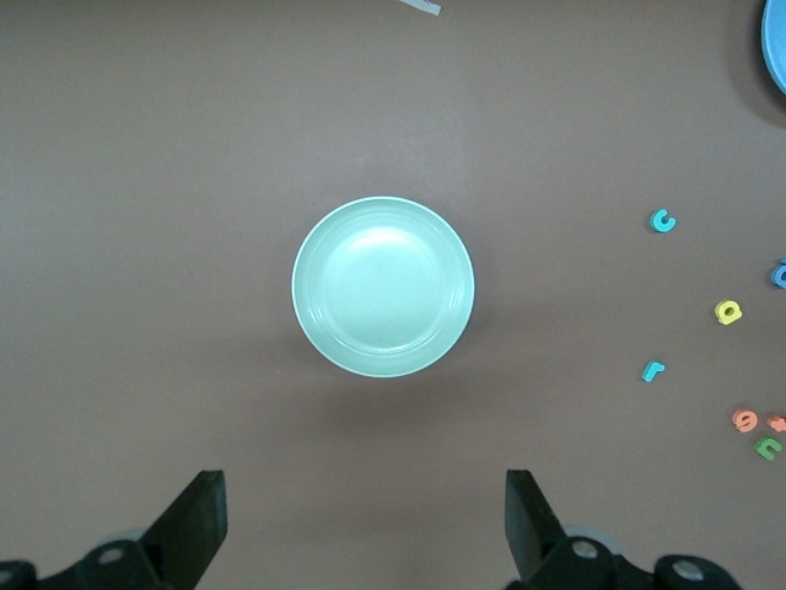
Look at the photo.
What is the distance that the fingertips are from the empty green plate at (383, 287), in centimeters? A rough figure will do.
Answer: It measures 38cm.
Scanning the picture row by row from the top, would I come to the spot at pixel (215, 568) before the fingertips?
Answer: No.
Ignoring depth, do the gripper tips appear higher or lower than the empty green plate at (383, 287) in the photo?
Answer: In the photo, the gripper tips appear lower than the empty green plate at (383, 287).
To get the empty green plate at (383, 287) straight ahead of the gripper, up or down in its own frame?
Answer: Shift up.
